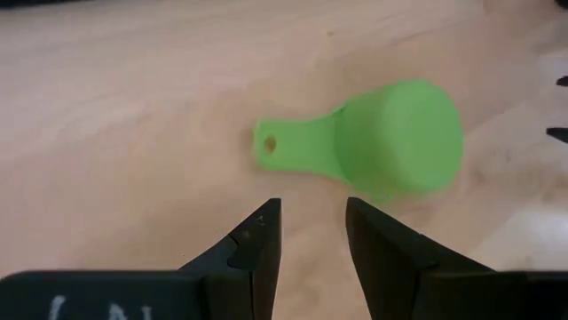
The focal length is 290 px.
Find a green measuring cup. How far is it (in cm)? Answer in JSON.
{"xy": [383, 145], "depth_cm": 16.8}
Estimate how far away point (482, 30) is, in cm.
28.1
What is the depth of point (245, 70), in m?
0.179
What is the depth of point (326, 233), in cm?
19.3
